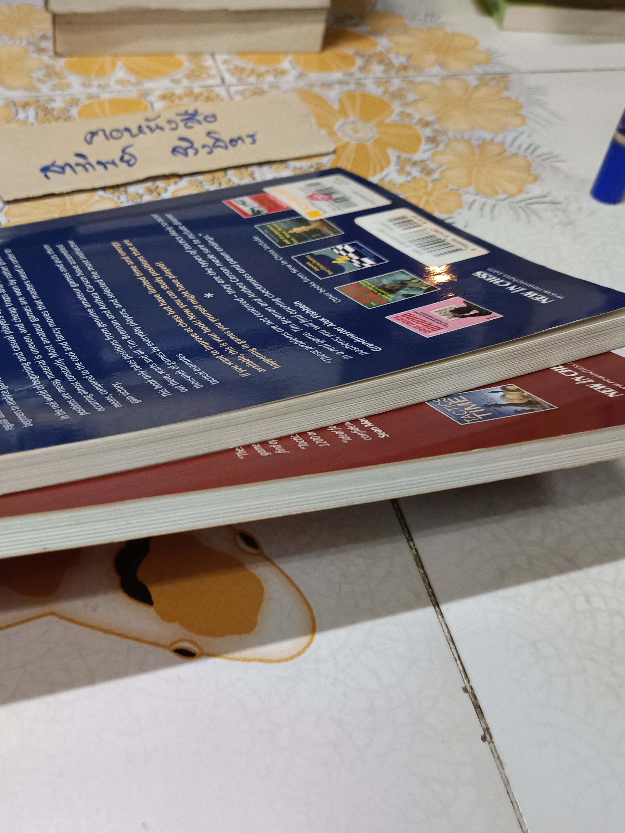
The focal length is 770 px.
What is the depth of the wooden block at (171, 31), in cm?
53.3
